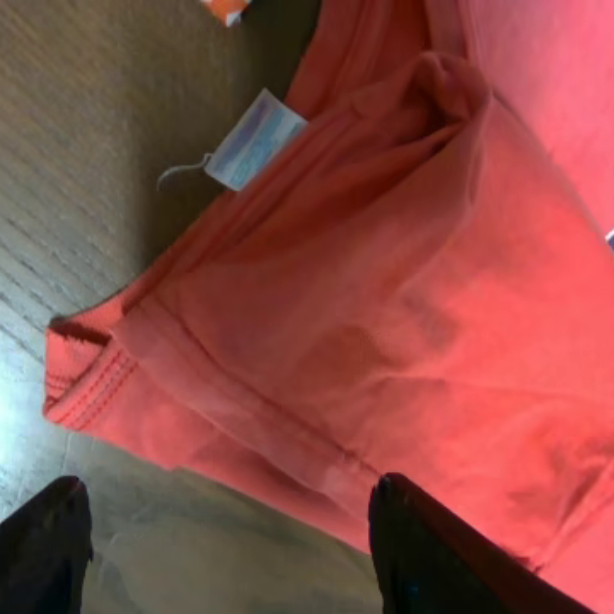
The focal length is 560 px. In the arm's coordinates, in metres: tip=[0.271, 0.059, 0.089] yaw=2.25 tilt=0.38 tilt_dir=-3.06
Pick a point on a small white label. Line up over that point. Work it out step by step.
Small white label: pixel (270, 125)
Spot straight below the gripper: (170, 376)
Error right in the image ≈ 0.035 m
Error up in the image ≈ 0.081 m
Image right, in the arm's axes = (cos(yaw), sin(yaw)) = (cos(2.25), sin(2.25)) = (-0.628, 0.778)
Image up, in the arm's axes = (-sin(yaw), cos(yaw)) = (-0.778, -0.628)
Move = error right * image right + error up * image up = 0.035 * (-0.628, 0.778) + 0.081 * (-0.778, -0.628) = (-0.085, -0.024) m
New position = tip + move = (0.271, 0.059) + (-0.085, -0.024) = (0.186, 0.035) m
Length of the move = sqrt((-0.085)^2 + (-0.024)^2) = 0.088 m
Already lined up (within 0.02 m)? 0.088 >= 0.02, so no
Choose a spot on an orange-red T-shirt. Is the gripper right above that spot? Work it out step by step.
Orange-red T-shirt: pixel (391, 321)
Spot straight below the gripper: (170, 376)
Error right in the image ≈ 0.075 m
Error up in the image ≈ 0.015 m
Image right, in the arm's axes = (cos(yaw), sin(yaw)) = (cos(2.25), sin(2.25)) = (-0.628, 0.778)
Image up, in the arm's axes = (-sin(yaw), cos(yaw)) = (-0.778, -0.628)
Move = error right * image right + error up * image up = 0.075 * (-0.628, 0.778) + 0.015 * (-0.778, -0.628) = (-0.059, 0.049) m
New position = tip + move = (0.271, 0.059) + (-0.059, 0.049) = (0.212, 0.108) m
Length of the move = sqrt((-0.059)^2 + 0.049^2) = 0.077 m
Lined up (within 0.02 m)? 0.077 >= 0.02, so no
